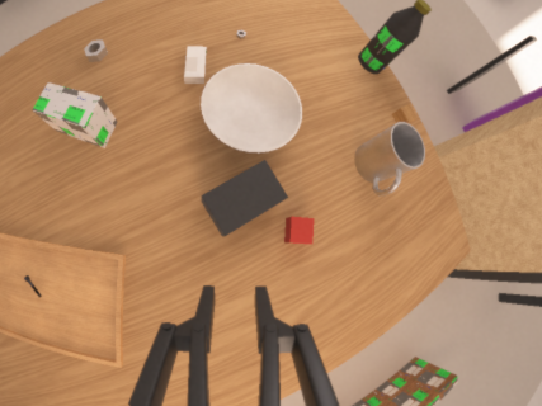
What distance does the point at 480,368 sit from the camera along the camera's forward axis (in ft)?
5.108

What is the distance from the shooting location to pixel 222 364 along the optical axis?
356mm

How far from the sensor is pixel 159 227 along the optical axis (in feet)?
1.191

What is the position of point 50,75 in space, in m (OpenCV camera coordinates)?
(-0.406, -0.247, 0.341)

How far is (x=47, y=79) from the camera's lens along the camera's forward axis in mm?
338

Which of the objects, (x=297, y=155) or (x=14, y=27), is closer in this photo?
(x=297, y=155)

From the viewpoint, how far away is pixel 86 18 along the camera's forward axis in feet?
1.219

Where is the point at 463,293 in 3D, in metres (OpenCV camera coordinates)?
(1.433, 0.643, 1.544)

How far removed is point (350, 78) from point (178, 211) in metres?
0.418

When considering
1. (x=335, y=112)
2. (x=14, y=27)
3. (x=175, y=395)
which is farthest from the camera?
(x=14, y=27)

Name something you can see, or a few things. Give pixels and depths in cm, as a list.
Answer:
- bowl [251,108]: 42.1 cm
- tray [65,302]: 30.4 cm
- bolt [28,279]: 28.4 cm
- mug [385,159]: 38.2 cm
- block [298,230]: 38.6 cm
- box [243,198]: 34.3 cm

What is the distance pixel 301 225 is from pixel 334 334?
0.654ft

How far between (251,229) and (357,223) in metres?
0.182

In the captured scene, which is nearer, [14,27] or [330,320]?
[330,320]

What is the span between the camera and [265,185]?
353 millimetres

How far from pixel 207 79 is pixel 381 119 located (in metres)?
0.341

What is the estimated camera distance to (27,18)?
3.352ft

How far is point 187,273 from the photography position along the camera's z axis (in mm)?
364
